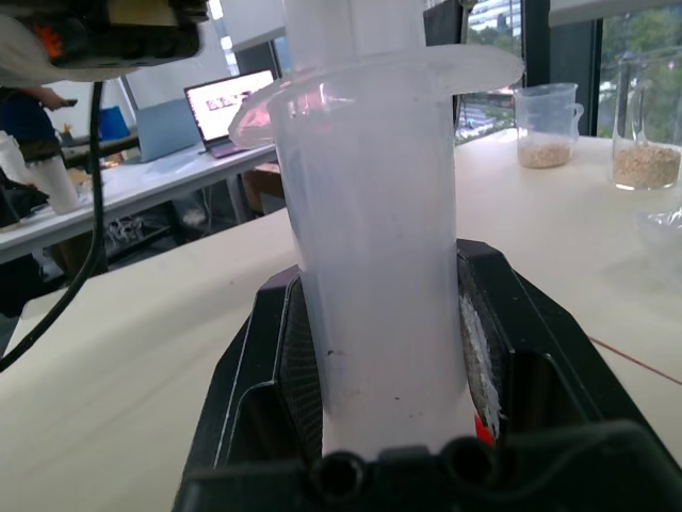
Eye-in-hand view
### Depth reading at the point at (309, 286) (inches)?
About 3.3 in.

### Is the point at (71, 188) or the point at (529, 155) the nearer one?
The point at (529, 155).

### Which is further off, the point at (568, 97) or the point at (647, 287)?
The point at (568, 97).

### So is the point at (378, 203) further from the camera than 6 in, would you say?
No.

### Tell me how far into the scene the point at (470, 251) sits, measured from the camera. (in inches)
About 3.3 in.

